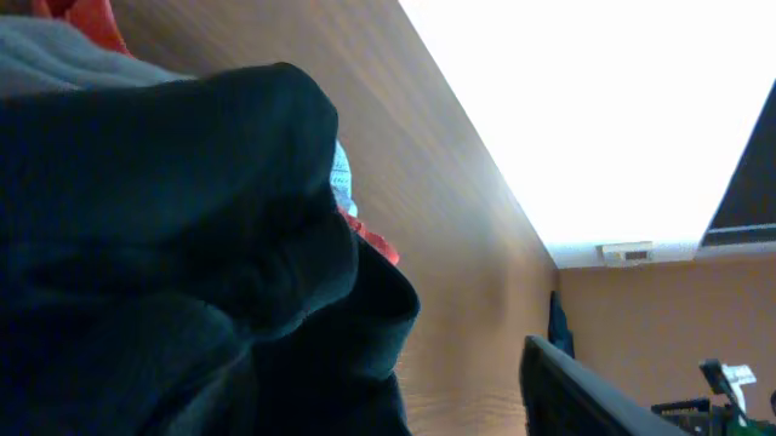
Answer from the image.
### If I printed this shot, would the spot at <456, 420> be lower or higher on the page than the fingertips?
The spot at <456, 420> is lower in the shot.

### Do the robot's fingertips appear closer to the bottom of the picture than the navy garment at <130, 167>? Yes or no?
Yes.

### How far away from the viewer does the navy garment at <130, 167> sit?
Depth: 7.2 centimetres.

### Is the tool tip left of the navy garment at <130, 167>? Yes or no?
no

